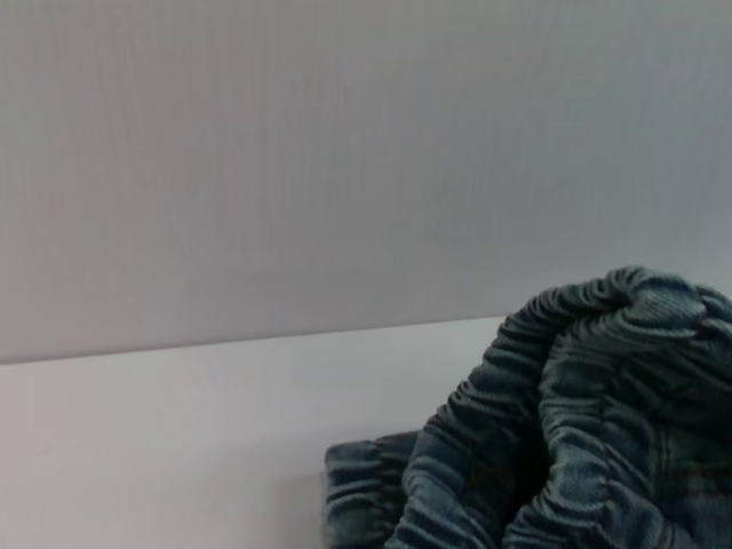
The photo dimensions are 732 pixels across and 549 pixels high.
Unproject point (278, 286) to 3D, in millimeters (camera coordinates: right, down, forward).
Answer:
(-45, 5, 390)

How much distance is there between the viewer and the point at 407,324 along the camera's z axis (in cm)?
42.9

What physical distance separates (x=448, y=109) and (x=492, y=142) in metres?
0.032

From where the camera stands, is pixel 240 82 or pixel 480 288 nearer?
pixel 240 82

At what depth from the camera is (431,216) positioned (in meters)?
0.373

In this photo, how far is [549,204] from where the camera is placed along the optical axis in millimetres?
382

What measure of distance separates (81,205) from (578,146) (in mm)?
246

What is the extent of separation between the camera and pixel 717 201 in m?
0.401

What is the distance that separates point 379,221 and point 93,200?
0.141 meters

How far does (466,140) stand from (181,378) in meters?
0.198

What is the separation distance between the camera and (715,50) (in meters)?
0.330

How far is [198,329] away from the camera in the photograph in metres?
0.401

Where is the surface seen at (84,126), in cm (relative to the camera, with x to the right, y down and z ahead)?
(-11.9, -6.6, 30.4)

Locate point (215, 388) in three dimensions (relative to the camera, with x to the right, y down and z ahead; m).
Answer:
(-0.078, 0.060, 0.379)

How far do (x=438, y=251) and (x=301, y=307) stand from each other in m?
0.086

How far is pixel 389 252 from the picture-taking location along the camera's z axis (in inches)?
15.19

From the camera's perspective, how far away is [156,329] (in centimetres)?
39.6

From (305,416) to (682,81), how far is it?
9.89 inches

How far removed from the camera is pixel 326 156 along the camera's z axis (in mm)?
336
